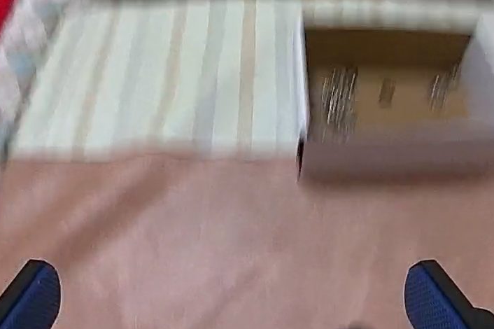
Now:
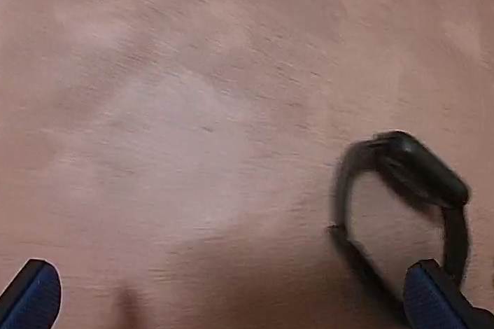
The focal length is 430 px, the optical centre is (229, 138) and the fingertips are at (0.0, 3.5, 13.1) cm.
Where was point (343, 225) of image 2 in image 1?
out of view
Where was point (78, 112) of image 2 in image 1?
[180, 315]
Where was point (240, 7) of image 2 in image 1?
[272, 255]
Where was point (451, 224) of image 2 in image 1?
out of view
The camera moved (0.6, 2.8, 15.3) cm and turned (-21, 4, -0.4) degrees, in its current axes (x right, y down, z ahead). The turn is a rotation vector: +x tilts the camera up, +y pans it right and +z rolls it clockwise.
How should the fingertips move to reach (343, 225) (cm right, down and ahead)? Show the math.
Same point in image 1: out of view, so can't triangulate
Depth ≈ 16.3 cm
Right of the camera ≈ 4.5 cm
Down from the camera ≈ 3.5 cm
From the fingertips = (right, down, depth) - fingertips = (4.5, 3.5, 16.3) - (0.0, 3.5, 13.1) = (4.5, 0.0, 3.2) cm
Is that point where the fingertips would close? no
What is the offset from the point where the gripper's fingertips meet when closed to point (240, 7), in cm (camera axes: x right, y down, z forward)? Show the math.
Same point in image 1: (272, 255)
Lens distortion: too large to triangulate
Depth ≈ 18.5 cm
Right of the camera ≈ 0.5 cm
Down from the camera ≈ -5.8 cm
From the fingertips = (right, down, depth) - fingertips = (0.5, -5.8, 18.5) - (0.0, 3.5, 13.1) = (0.5, -9.3, 5.4) cm
Is that point where the fingertips would close? no
